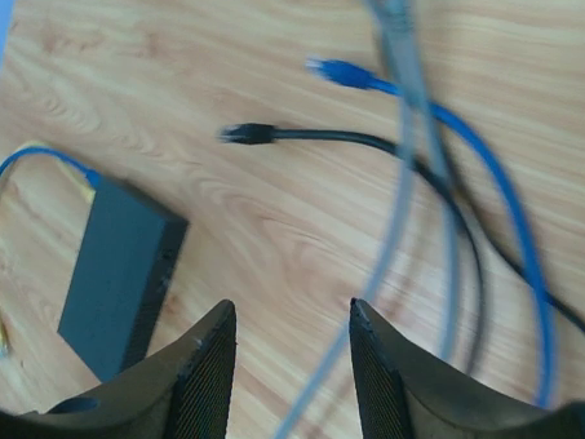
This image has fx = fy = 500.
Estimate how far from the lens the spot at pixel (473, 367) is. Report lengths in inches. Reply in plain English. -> Looks like 10 inches.
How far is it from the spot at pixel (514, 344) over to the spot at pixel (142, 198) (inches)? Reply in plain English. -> 12 inches or so.
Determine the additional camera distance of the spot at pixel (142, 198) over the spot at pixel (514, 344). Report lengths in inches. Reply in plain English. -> My estimate is 6 inches.
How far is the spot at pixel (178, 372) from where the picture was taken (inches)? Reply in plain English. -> Around 4 inches.
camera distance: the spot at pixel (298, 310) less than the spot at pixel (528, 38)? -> no
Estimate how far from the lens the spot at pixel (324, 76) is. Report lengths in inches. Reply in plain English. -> Around 12 inches.
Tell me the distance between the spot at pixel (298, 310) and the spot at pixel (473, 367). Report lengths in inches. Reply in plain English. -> About 5 inches, straight-line.
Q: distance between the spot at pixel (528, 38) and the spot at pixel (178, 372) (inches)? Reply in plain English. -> 10 inches
